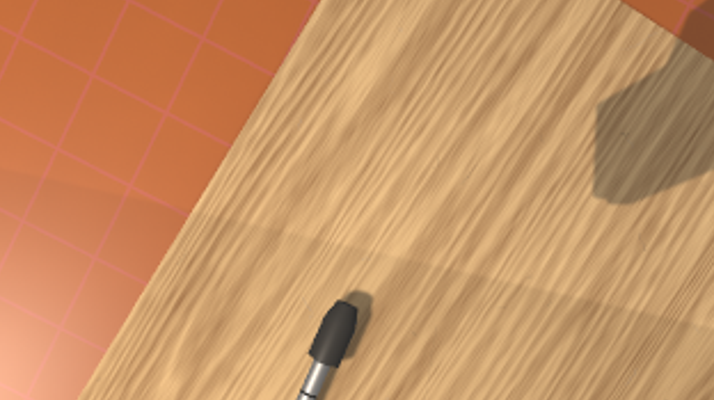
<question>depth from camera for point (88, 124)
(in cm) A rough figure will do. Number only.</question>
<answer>29</answer>
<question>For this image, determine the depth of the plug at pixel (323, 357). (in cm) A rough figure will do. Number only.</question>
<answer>29</answer>
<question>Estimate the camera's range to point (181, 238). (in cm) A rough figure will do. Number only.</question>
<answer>29</answer>
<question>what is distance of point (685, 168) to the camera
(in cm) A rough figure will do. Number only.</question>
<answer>30</answer>
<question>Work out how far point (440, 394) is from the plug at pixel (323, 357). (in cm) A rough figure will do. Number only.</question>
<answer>5</answer>
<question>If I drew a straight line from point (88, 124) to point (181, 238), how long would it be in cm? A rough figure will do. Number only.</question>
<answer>5</answer>
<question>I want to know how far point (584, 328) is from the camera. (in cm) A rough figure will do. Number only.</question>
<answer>30</answer>
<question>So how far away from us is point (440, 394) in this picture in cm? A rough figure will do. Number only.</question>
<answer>30</answer>
